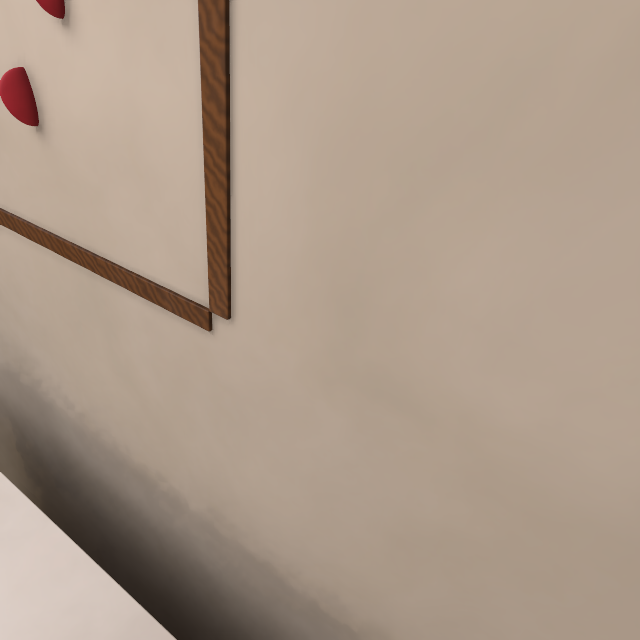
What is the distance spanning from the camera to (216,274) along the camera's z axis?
43.0cm

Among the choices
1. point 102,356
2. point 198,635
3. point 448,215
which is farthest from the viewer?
point 198,635

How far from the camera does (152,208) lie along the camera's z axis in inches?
17.70

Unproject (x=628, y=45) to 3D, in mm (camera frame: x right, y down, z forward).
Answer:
(150, -133, 206)

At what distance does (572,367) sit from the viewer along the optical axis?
283 millimetres

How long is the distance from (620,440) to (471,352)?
0.361 feet

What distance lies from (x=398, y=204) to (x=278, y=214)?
11.0cm

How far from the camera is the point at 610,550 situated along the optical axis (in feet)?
1.060

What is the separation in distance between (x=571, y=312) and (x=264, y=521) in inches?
19.55

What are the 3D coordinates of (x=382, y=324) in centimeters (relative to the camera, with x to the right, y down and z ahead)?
(5.2, 0.4, 35.1)

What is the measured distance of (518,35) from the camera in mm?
227

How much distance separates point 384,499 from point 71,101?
53.2cm

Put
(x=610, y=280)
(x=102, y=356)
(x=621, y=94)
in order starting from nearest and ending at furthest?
1. (x=621, y=94)
2. (x=610, y=280)
3. (x=102, y=356)

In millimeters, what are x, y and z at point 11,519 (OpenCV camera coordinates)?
(-492, 318, 678)

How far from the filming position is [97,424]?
2.592ft

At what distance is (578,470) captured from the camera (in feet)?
1.019

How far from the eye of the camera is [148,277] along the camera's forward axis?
0.506 meters

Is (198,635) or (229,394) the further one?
(198,635)

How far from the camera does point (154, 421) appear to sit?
656 mm

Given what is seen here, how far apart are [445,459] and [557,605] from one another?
16.1 cm

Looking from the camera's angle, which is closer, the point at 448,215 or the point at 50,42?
the point at 448,215

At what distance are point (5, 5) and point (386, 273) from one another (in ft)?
1.616

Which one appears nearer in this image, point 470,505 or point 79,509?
point 470,505
